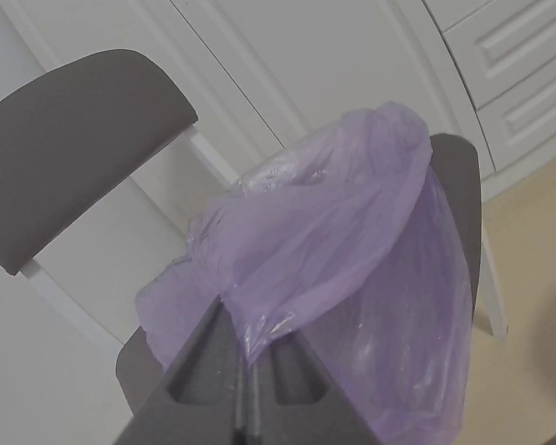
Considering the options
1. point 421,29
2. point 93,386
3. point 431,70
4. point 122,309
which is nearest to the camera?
point 421,29

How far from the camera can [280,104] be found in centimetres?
55.8

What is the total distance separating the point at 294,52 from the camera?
487 millimetres

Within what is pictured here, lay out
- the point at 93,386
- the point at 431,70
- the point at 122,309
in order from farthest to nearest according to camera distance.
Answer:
the point at 122,309, the point at 93,386, the point at 431,70

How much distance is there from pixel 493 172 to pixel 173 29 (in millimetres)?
810

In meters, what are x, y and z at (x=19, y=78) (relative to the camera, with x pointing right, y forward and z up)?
(-0.681, 0.511, 0.336)

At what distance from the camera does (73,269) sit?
69.3cm

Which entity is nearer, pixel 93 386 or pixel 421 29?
pixel 421 29

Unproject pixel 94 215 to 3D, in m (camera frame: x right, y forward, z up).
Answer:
(-0.562, 0.795, -0.004)

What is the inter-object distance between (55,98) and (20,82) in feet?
1.46

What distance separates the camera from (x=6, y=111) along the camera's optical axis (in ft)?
0.89

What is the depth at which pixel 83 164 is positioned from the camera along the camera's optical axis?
34.0 centimetres

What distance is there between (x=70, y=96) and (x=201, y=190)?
1.367ft

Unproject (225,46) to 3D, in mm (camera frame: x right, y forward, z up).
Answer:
(-100, 487, 341)

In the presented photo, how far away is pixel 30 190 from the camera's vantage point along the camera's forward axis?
29.3 centimetres

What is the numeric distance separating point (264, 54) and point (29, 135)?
1.423 feet

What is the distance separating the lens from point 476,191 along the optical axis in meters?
0.22

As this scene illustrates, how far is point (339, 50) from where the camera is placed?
48.0cm

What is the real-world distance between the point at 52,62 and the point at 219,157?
1.760ft

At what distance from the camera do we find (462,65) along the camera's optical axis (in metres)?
0.47

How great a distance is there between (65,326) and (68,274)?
13.9cm

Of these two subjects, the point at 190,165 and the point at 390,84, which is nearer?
the point at 390,84
